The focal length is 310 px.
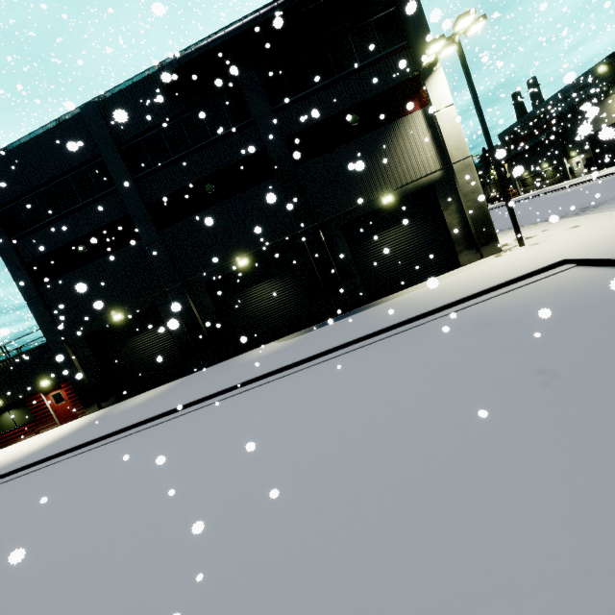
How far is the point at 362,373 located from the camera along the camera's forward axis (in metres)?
8.66

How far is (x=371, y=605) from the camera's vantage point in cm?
308

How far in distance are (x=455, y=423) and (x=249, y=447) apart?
13.1 ft

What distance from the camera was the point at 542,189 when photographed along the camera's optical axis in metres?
44.6

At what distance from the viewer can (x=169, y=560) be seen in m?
4.78

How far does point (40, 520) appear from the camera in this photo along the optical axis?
8000 millimetres

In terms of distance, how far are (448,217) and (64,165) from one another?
20.2 meters

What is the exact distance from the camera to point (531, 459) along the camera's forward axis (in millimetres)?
3920

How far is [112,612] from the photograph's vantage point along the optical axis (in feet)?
14.0

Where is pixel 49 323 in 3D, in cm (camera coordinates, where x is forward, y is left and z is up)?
(1762, 1479, -91)

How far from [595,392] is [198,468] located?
7.75 m

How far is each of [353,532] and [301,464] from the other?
1.97 m

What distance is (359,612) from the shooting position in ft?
10.1

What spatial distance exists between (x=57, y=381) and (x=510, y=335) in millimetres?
23051

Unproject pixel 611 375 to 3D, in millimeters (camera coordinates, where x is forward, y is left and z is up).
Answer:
(4758, -4706, -1048)

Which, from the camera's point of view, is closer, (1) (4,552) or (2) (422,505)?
(2) (422,505)

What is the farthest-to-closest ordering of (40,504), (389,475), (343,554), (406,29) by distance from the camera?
(406,29) → (40,504) → (389,475) → (343,554)

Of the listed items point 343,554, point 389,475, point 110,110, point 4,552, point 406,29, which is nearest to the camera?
point 343,554

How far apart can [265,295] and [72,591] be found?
13279 millimetres

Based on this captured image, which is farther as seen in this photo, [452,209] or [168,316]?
[168,316]

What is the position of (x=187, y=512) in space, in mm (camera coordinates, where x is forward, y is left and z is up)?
(5773, 2246, -3852)

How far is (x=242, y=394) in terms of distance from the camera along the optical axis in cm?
1120

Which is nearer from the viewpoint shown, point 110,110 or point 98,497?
point 98,497
